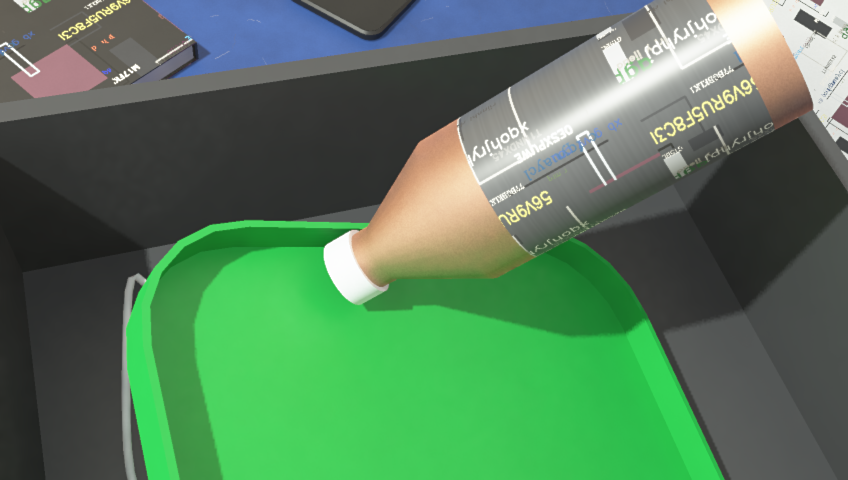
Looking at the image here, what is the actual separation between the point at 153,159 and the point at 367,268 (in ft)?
0.43

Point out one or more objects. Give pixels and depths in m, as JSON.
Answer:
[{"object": "bottle", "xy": [578, 144], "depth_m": 0.335}]

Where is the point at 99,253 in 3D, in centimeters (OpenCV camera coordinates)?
(-17.3, 0.7, 49.1)

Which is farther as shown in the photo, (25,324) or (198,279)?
(25,324)

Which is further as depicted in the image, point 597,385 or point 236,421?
point 597,385

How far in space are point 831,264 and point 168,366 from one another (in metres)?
0.32

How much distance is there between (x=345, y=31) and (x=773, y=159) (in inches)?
11.30

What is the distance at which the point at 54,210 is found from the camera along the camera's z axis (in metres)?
0.45

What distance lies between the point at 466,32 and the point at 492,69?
0.17m

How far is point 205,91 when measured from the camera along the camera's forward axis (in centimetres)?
41.4

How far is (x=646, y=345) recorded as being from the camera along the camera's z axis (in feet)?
1.58

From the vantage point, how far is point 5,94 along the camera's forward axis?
530mm

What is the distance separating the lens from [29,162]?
0.42 meters

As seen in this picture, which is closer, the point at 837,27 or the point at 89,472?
the point at 89,472

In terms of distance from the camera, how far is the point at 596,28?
0.47 metres

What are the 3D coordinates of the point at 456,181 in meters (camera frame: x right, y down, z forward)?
(0.012, -0.022, 0.351)

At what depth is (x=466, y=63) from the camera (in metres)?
0.46

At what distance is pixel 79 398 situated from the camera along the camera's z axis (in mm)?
450
